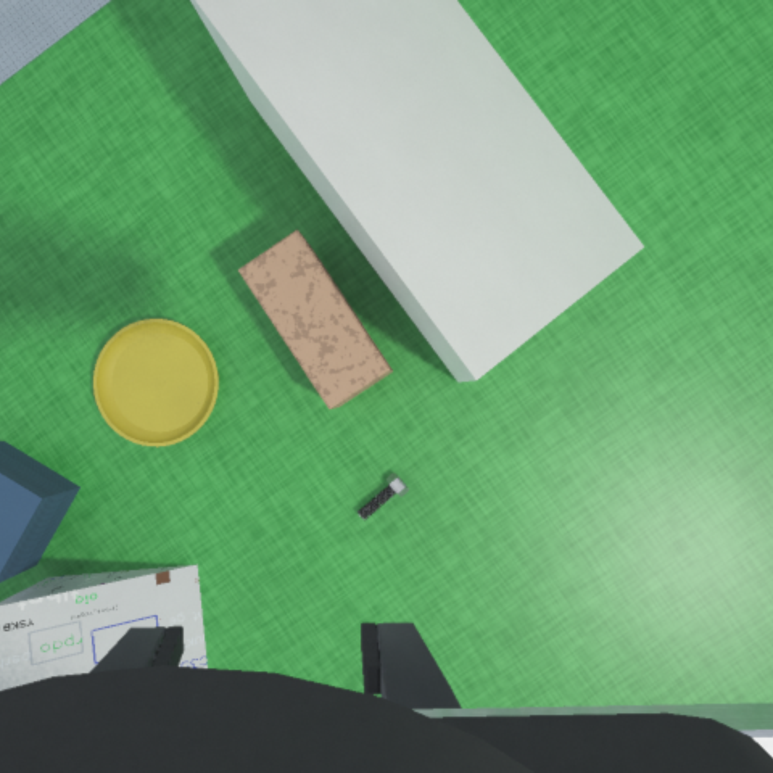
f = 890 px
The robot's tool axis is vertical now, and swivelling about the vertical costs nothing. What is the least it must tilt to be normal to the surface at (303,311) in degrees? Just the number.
0
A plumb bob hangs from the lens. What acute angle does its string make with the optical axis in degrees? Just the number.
2
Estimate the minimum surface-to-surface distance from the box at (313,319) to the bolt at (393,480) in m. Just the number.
0.038
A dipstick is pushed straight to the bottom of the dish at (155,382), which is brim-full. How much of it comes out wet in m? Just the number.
0.007
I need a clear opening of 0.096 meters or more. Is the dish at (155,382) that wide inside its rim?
nope
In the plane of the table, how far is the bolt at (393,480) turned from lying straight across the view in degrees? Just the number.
41
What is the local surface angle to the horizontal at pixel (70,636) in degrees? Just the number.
40
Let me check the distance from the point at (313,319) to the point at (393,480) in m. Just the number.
0.084
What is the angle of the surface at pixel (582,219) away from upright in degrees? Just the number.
37
